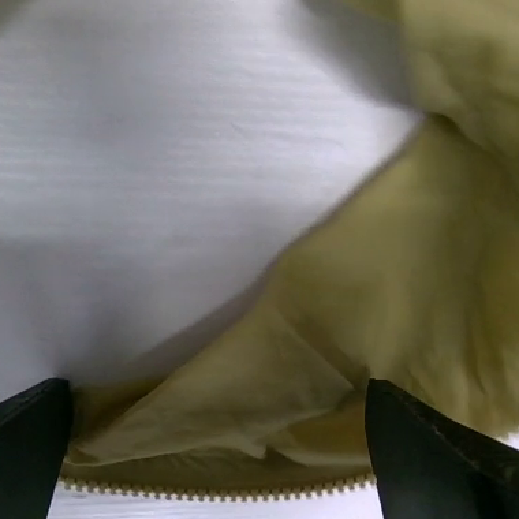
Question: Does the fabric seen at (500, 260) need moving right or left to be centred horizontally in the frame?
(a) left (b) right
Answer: (a) left

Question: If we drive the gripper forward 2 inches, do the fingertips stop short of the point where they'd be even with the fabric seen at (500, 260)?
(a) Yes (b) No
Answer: (b) No

